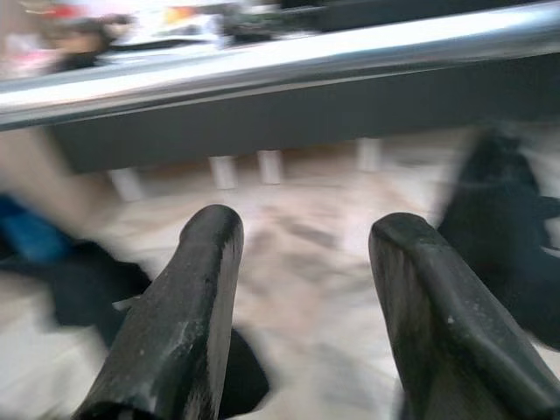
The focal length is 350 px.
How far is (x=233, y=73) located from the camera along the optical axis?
0.422 ft

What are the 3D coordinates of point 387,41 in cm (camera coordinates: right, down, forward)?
(3.9, -6.2, 12.7)

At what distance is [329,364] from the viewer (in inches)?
34.26

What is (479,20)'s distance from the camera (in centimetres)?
12.5

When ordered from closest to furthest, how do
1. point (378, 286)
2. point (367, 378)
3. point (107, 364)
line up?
1. point (107, 364)
2. point (378, 286)
3. point (367, 378)

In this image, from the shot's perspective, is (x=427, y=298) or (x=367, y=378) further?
(x=367, y=378)

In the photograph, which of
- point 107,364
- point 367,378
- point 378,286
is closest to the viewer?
point 107,364

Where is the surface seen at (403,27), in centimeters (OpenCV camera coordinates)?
(4.5, -6.7, 12.6)

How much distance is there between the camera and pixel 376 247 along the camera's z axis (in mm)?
95

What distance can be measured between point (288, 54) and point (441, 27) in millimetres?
56

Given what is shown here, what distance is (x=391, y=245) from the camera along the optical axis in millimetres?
83

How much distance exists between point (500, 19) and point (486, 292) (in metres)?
0.111

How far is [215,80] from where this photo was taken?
0.130 meters

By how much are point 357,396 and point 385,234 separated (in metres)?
0.853

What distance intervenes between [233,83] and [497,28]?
0.321 feet

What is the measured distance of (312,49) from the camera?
0.127 m

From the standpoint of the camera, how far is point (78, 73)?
0.425 ft

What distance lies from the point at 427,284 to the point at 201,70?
10.5 centimetres

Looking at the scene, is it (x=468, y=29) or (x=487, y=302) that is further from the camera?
(x=468, y=29)

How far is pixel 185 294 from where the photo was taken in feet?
0.199

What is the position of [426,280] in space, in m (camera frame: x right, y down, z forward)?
(0.029, 0.013, 0.068)

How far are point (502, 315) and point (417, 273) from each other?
16mm

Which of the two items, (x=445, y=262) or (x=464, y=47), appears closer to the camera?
(x=445, y=262)
